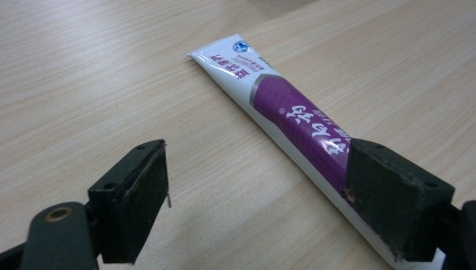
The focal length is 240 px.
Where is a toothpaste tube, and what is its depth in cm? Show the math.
Location: (300, 127)
Opposite edges: (304, 170), (345, 131)
Size in the image = √((345 − 304)² + (170 − 131)²) = 57 px
Actual size ≈ 2.9 cm
Depth = focal length × actual size ÷ size in the image = 240 × 2.9 ÷ 57 = 12.2 cm
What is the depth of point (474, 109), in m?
0.166
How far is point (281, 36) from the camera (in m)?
0.206
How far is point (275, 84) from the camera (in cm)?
14.5
